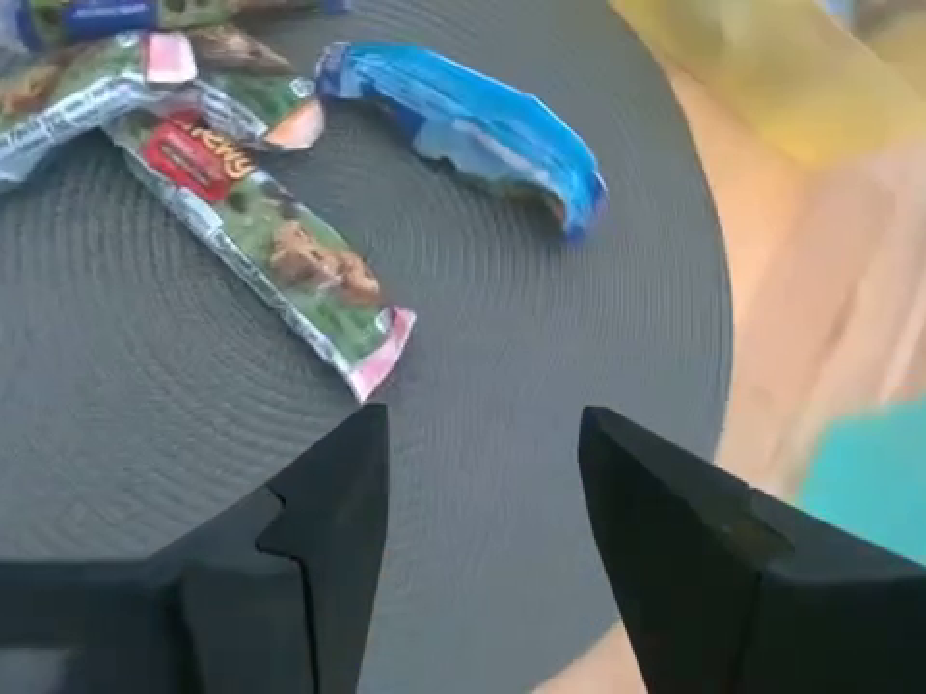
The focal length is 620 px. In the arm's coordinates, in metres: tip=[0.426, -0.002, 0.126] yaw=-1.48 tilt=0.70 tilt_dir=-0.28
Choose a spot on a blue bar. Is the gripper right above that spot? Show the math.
Blue bar: pixel (463, 118)
Where the gripper would land: (349, 487)
Gap right in the image ≈ 0.031 m
Gap up in the image ≈ 0.137 m
Image right, in the arm's axes = (cos(yaw), sin(yaw)) = (cos(-1.48), sin(-1.48)) = (0.091, -0.996)
Image up, in the arm's axes = (-sin(yaw), cos(yaw)) = (0.996, 0.091)
Move = gap right · image right + gap up · image up = 0.031 · (0.091, -0.996) + 0.137 · (0.996, 0.091) = (0.139, -0.018) m
Target = tip + move = (0.426, -0.002) + (0.139, -0.018) = (0.565, -0.020) m
Length of the move = √(0.139² + (-0.018)²) = 0.140 m
Lined up (within 0.02 m)? 0.140 ≥ 0.02, so no
